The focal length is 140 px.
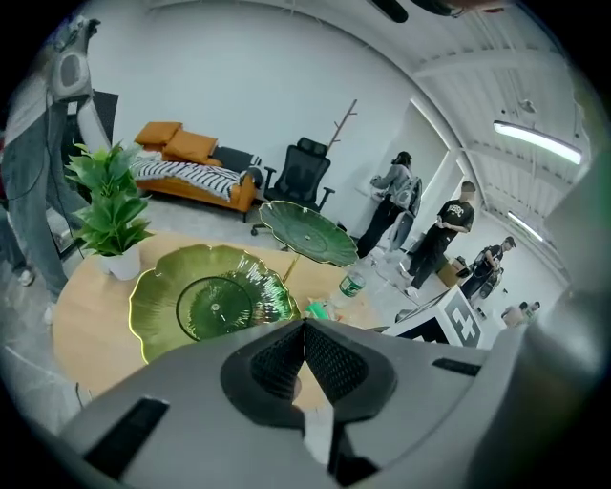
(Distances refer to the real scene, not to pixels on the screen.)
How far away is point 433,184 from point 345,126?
2.346 metres

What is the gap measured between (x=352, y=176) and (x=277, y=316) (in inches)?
87.47

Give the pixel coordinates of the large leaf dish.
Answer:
(158, 304)

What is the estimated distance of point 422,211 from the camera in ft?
8.673

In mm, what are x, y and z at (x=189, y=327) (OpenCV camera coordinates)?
(-142, 98, 136)

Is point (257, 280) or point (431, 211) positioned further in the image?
point (431, 211)

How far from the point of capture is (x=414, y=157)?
190.4cm

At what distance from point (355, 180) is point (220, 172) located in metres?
1.804

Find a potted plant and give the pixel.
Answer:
(109, 209)

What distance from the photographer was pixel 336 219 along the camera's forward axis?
2.335 metres

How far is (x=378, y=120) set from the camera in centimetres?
151.4

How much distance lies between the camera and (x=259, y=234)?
4.706 ft

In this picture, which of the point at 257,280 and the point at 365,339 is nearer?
the point at 365,339

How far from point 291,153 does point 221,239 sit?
3.924 ft

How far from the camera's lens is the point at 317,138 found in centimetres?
160.1

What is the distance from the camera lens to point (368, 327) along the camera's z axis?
43.4 centimetres

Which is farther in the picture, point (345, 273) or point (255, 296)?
point (345, 273)

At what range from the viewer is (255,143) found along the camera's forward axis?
4.996 feet

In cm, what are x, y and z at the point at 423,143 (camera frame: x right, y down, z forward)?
(205.6, -181.2, 178.7)
